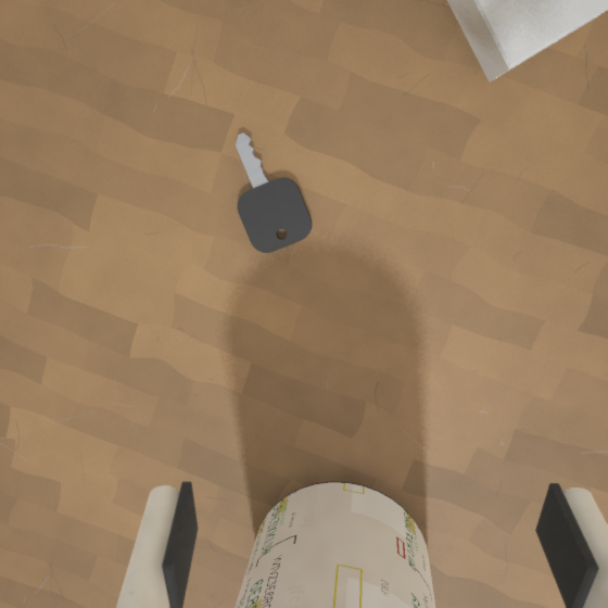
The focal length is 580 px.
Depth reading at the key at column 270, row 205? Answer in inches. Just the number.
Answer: 8.6
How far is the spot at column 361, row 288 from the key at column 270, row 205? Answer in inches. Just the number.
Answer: 1.8
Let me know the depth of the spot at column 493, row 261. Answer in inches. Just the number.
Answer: 8.6
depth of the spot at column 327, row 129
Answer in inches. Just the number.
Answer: 8.4
